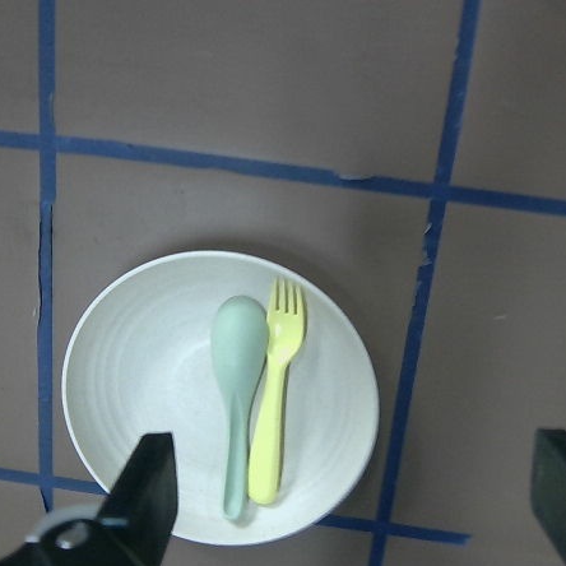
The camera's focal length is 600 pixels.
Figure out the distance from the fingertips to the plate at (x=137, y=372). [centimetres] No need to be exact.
27 centimeters
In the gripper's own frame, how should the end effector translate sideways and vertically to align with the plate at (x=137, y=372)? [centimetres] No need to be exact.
left by 13 centimeters, then down by 5 centimeters
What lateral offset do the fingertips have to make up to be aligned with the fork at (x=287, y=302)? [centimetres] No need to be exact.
left by 3 centimeters
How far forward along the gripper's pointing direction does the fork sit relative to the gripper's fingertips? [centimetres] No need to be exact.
21 centimeters
